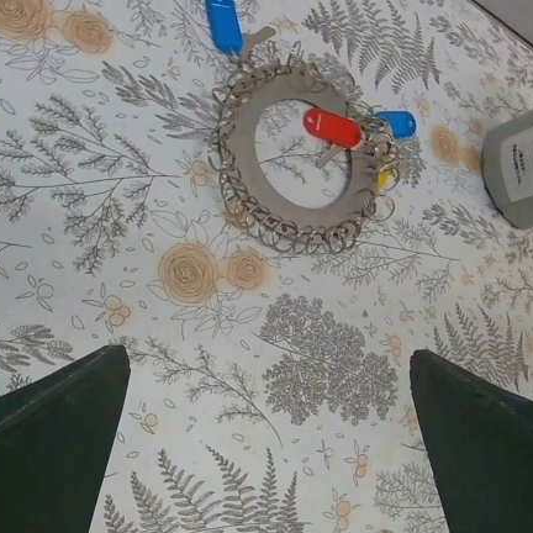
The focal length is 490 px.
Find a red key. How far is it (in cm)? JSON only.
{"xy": [323, 123], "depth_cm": 37.3}
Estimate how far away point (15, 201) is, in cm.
26.3
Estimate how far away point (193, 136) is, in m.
0.322
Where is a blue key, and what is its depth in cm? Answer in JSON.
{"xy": [227, 40], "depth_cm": 33.9}
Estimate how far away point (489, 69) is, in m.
0.507
